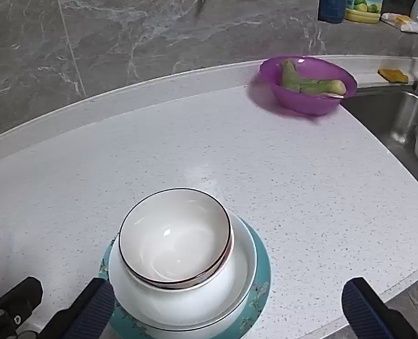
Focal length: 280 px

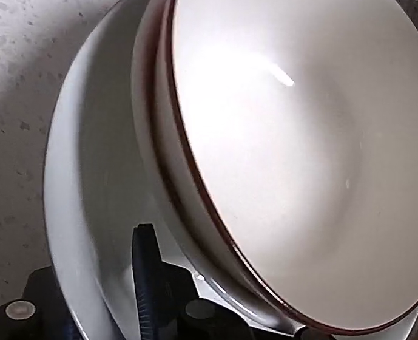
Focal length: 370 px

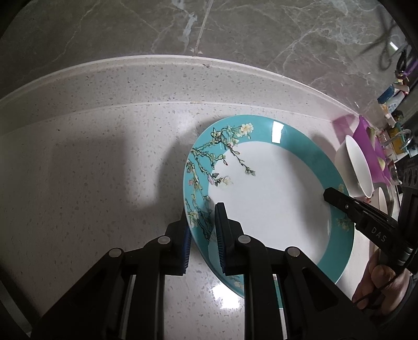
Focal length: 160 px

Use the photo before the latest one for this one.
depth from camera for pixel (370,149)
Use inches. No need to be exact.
6 inches
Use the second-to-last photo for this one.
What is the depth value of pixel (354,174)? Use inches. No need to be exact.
6 inches
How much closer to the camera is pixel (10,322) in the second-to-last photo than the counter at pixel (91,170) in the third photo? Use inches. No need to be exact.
4 inches
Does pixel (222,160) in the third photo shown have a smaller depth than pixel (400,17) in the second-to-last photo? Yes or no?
No
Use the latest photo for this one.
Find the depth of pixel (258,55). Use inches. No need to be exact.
7 inches
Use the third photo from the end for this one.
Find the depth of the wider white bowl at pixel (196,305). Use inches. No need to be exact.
9 inches
